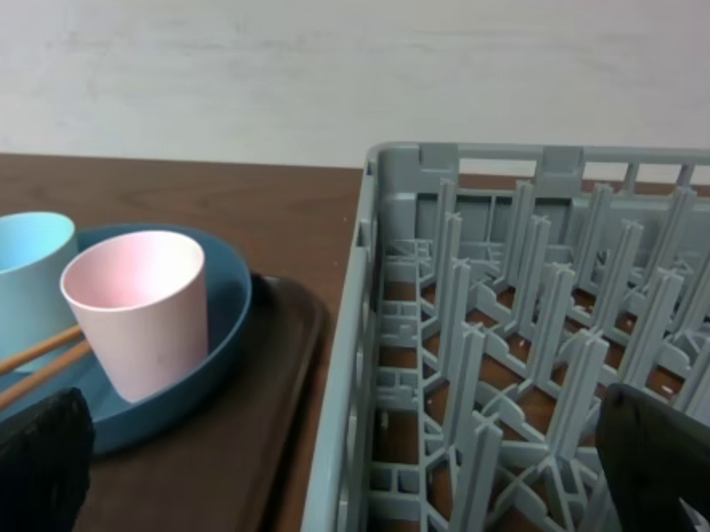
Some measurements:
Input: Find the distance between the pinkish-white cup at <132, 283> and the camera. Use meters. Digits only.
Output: 0.315
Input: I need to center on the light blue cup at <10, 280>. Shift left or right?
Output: left
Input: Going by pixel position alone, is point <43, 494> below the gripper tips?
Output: yes
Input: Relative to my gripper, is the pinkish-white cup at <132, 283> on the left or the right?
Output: left
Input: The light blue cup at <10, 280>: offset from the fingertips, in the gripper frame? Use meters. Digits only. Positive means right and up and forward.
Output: (-0.176, -0.065, 0.174)
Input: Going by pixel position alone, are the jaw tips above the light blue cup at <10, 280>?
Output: no
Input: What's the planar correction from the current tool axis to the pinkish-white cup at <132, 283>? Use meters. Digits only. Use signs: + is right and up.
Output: (-0.122, -0.083)
